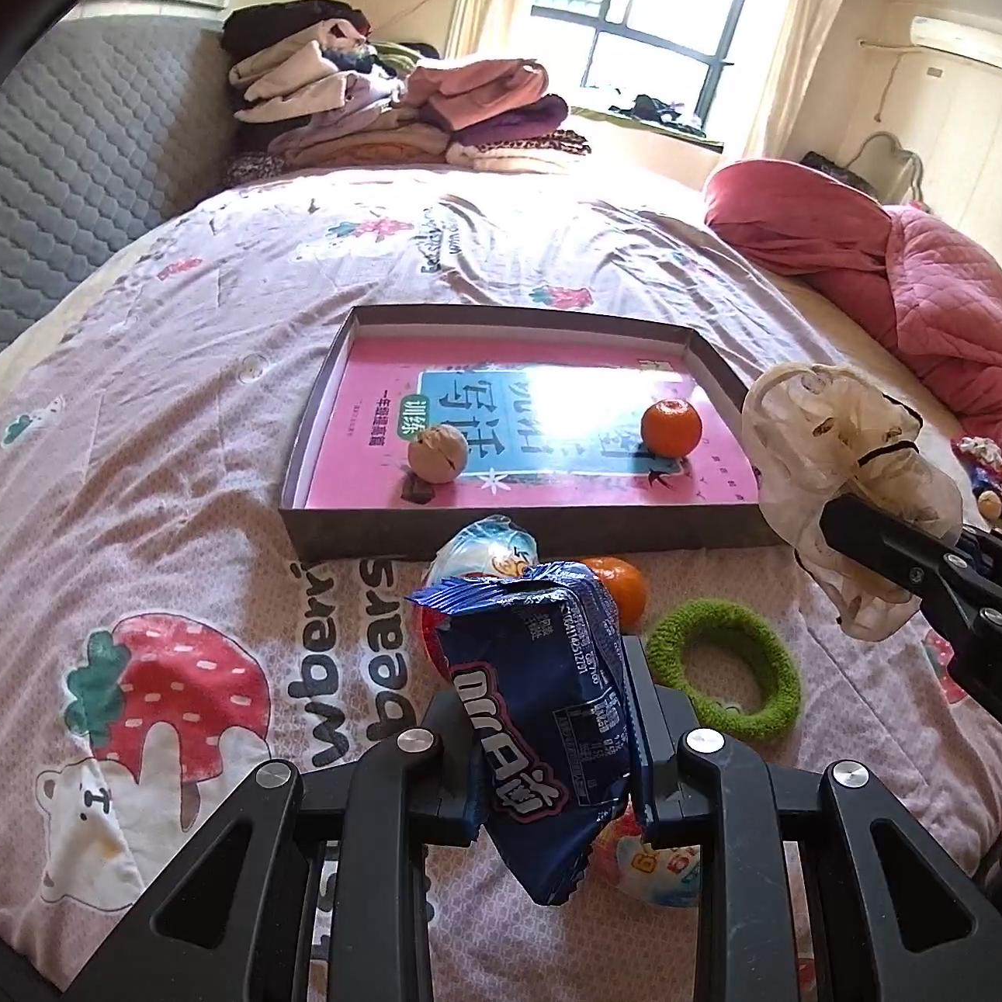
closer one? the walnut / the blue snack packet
Should be the blue snack packet.
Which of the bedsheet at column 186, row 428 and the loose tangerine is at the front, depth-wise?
The loose tangerine is closest.
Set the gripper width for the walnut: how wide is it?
Just about 3.2 cm.
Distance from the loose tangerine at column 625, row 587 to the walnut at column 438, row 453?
About 11.8 cm, straight-line.
